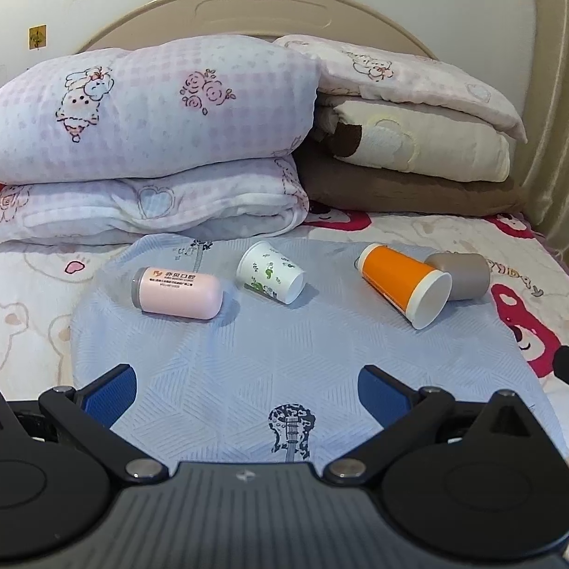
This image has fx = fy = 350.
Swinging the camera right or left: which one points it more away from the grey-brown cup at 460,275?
Left
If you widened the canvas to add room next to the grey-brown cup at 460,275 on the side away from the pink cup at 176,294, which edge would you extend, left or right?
Right
